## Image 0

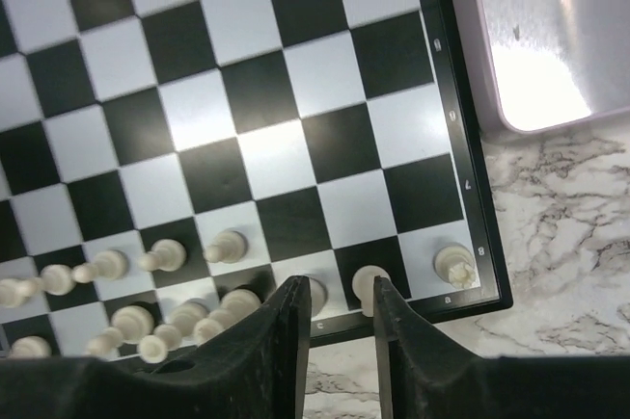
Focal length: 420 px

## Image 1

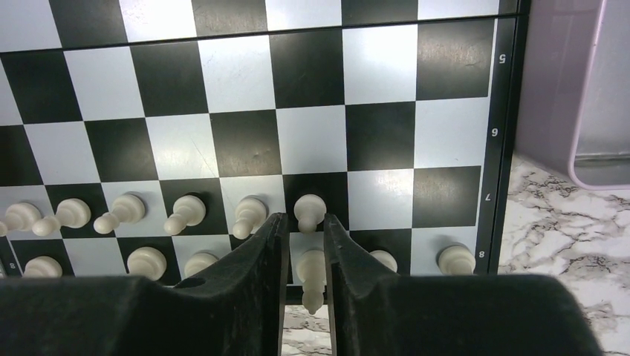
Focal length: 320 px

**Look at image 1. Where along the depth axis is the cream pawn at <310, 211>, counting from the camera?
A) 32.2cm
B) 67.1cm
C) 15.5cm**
C

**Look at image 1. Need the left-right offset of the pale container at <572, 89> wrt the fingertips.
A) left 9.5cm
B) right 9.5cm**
B

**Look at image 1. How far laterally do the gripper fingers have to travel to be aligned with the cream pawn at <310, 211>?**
right 0.2cm

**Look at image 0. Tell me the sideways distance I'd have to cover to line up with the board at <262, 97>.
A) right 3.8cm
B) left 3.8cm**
B

